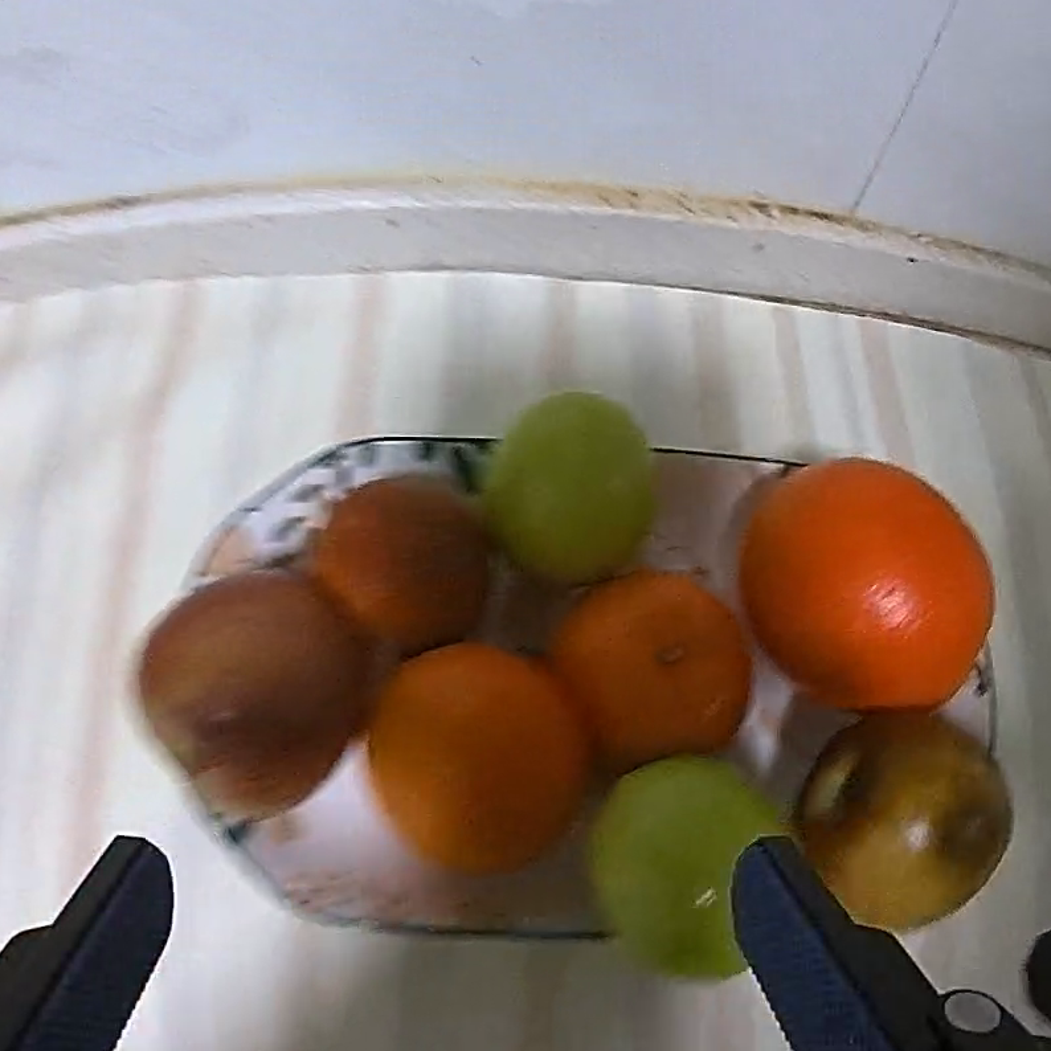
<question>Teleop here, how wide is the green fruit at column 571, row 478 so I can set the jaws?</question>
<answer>5.0 cm.</answer>
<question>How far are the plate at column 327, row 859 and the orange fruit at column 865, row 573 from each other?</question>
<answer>17.8 cm.</answer>
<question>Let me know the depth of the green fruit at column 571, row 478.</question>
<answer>22.1 cm.</answer>
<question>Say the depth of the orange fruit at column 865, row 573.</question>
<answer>20.5 cm.</answer>
